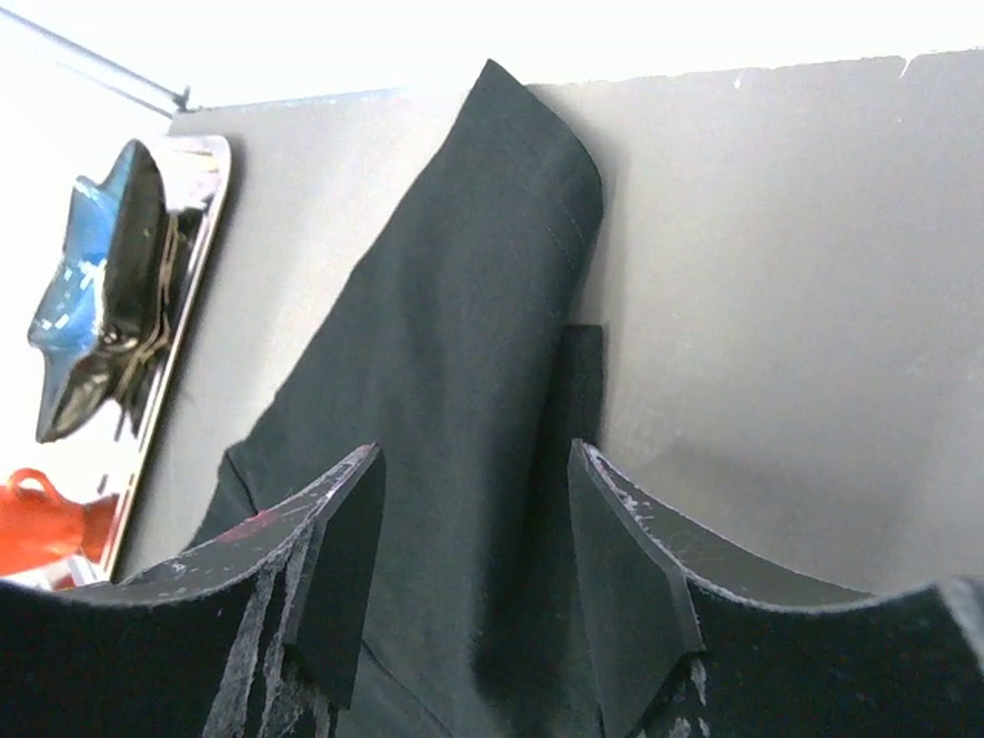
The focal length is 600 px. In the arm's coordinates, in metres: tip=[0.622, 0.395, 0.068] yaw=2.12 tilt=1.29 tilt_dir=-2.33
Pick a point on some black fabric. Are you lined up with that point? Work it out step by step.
Black fabric: at (428, 362)
Where the gripper would land if lowered straight down: (531, 467)
Error right in the picture ≈ -0.050 m
Error up in the picture ≈ 0.043 m
Picture right, in the arm's axes = (cos(yaw), sin(yaw)) = (cos(2.12), sin(2.12)) = (-0.522, 0.853)
Picture up, in the arm's axes = (-sin(yaw), cos(yaw)) = (-0.853, -0.522)
Move = error right * picture right + error up * picture up = -0.050 * (-0.522, 0.853) + 0.043 * (-0.853, -0.522) = (-0.011, -0.065) m
New position = tip + move = (0.622, 0.395) + (-0.011, -0.065) = (0.611, 0.330) m
Length of the move = sqrt((-0.011)^2 + (-0.065)^2) = 0.066 m
Lined up (within 0.02 m)? 0.066 >= 0.02, so no
